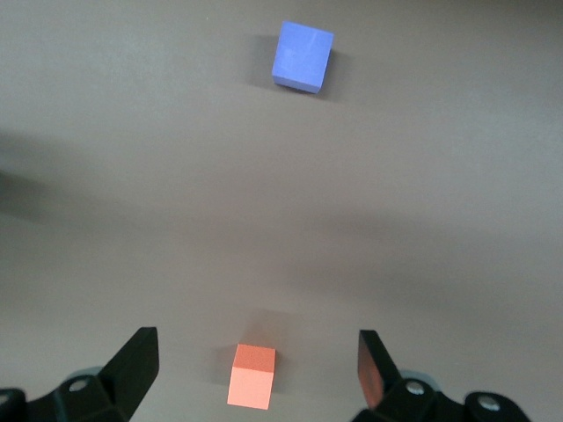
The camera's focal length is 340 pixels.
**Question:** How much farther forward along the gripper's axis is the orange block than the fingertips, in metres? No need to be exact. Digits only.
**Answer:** 0.31

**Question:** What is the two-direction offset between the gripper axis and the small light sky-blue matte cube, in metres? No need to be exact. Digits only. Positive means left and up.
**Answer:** -0.04, 0.22

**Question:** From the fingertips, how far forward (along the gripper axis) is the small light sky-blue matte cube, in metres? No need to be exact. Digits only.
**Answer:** 0.25

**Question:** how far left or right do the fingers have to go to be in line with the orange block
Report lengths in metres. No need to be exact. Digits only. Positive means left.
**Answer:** 0.03

